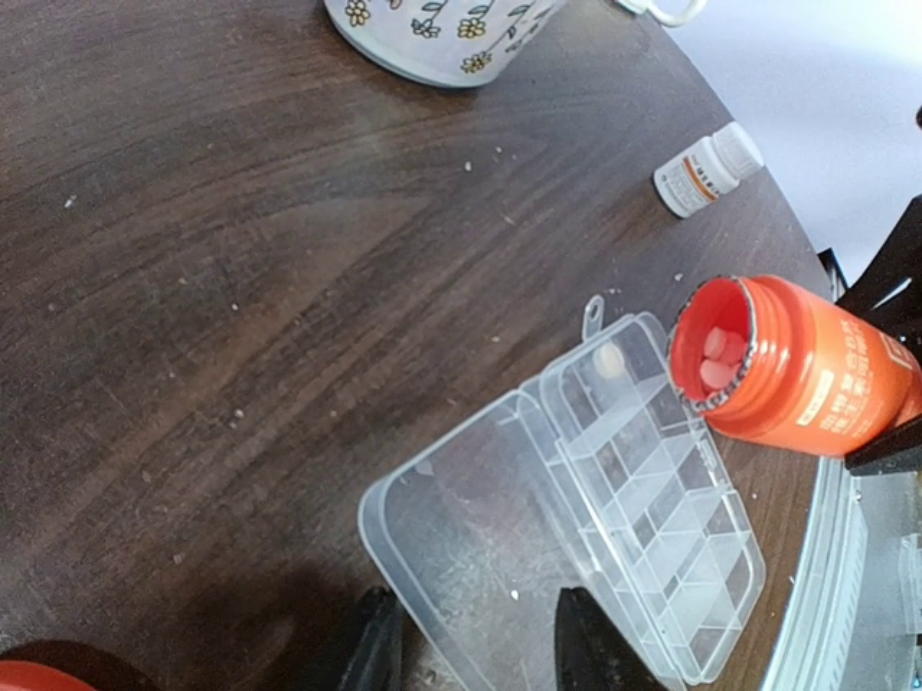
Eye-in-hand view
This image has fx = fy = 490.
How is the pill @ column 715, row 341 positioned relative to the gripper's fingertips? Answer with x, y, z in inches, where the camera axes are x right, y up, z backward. (2.7, 2.3, -1.4)
